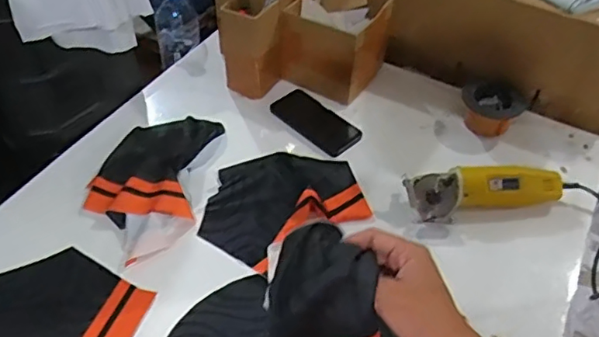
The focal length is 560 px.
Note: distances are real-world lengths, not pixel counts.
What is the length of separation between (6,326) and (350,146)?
0.574 m

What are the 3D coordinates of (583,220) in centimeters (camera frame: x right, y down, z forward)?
(43.7, 8.1, 86.1)

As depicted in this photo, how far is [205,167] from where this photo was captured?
90.3 cm

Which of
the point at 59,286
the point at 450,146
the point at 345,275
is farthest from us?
the point at 450,146

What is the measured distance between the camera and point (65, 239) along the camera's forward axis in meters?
0.815

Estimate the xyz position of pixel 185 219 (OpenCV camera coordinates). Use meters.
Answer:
(-0.169, 0.076, 0.832)

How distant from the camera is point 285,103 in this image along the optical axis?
102.6 centimetres

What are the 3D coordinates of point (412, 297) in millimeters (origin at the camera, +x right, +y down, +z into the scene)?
(95, 108, 469)

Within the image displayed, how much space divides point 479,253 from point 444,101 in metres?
0.337

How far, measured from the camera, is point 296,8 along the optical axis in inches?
39.78

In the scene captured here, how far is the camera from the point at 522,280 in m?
0.819

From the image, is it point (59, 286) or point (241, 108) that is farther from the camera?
point (241, 108)

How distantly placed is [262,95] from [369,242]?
1.972 feet

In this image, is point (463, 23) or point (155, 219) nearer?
point (155, 219)

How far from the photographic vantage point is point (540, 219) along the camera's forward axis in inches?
33.35

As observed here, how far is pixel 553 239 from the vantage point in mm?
840

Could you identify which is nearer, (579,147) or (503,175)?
(503,175)

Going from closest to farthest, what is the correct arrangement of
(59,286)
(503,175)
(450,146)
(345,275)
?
1. (345,275)
2. (59,286)
3. (503,175)
4. (450,146)

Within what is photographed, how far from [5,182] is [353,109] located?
59.8 cm

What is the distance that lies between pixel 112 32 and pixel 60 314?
0.436m

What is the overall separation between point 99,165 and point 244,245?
284mm

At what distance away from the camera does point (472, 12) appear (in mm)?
1033

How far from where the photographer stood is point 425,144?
3.261ft
